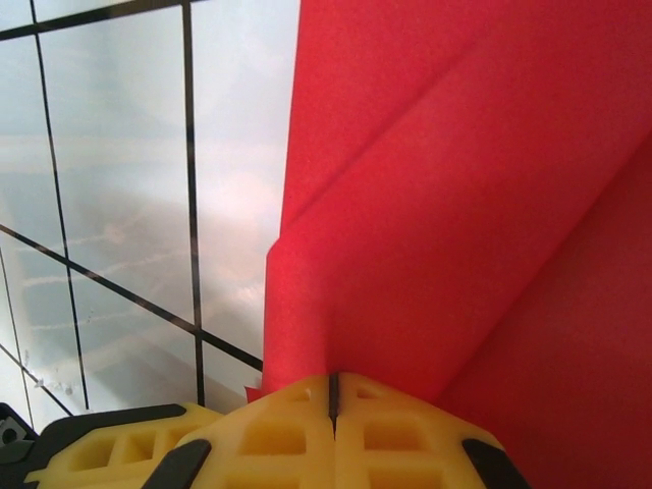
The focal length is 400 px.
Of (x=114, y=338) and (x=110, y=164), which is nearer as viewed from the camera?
(x=110, y=164)

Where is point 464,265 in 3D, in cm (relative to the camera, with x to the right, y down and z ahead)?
(2.5, 0.3, 7.2)

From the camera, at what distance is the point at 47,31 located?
0.156m

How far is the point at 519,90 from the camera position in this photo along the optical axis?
6.2 centimetres

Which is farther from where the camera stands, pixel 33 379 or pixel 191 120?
pixel 33 379

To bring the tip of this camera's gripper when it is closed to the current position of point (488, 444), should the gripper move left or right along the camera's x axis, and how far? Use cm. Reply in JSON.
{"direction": "right", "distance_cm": 2.3}

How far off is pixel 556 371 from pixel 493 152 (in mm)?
39

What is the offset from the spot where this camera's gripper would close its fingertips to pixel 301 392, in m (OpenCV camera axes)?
(-0.007, -0.006, -0.013)

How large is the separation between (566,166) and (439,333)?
0.119 ft

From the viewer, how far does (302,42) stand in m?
0.086

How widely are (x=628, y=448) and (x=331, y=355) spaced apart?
56mm

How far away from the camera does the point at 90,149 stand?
155 millimetres

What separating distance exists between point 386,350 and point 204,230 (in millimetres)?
68

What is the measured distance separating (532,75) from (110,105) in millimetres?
135

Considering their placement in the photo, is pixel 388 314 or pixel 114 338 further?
pixel 114 338

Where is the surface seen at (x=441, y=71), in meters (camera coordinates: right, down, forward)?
(0.020, -0.030, 0.069)

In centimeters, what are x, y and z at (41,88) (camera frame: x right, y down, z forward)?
(-12.1, -6.9, 17.0)

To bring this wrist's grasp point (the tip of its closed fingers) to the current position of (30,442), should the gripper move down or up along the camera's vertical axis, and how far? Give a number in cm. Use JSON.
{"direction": "down", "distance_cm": 2.0}

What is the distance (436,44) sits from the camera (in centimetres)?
6.9

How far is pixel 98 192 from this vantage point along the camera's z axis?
15.8cm

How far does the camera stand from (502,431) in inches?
3.00

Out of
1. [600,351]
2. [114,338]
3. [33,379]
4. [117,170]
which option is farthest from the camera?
[33,379]

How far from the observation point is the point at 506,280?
0.225 feet

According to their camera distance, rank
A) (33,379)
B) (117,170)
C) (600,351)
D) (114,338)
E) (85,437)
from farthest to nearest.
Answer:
(33,379) > (114,338) > (117,170) > (85,437) > (600,351)

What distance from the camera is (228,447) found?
6.1 centimetres

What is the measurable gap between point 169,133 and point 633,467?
134 mm

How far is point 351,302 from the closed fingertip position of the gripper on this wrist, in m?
0.025
